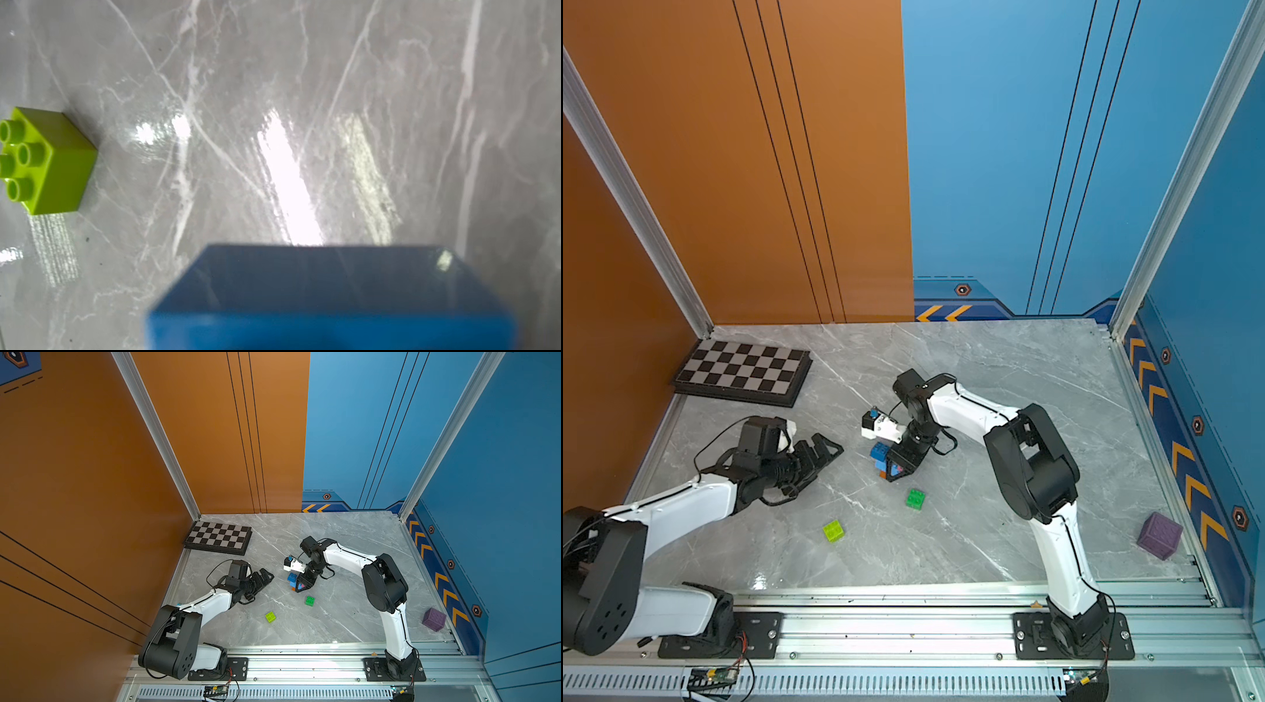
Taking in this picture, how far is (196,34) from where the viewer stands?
0.148 meters

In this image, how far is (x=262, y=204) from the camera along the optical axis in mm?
134

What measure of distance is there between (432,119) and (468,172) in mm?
17

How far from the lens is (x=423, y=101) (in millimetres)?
104

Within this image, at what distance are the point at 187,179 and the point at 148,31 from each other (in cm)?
5.7

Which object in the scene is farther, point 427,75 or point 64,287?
point 64,287

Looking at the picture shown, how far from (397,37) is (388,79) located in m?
0.011

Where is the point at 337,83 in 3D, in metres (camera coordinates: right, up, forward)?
(0.018, 0.026, 0.118)

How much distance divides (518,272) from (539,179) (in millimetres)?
23

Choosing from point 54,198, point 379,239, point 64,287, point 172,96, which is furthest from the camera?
point 64,287

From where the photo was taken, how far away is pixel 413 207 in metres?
0.106

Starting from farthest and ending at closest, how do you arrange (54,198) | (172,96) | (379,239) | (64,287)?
(64,287)
(54,198)
(172,96)
(379,239)

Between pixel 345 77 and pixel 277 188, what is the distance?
0.040 metres

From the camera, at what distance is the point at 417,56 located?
0.345ft

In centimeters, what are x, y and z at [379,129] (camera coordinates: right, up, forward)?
(2.9, 1.2, 11.1)

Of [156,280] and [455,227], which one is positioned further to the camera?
[156,280]

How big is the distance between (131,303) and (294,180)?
9.6cm

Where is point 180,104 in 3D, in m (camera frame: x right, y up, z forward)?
(-0.037, 0.024, 0.153)

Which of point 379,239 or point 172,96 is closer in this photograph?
point 379,239

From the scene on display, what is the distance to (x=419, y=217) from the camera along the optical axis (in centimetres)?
10.5

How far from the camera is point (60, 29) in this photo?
7.57 inches

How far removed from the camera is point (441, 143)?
102mm

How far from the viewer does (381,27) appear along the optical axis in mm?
111
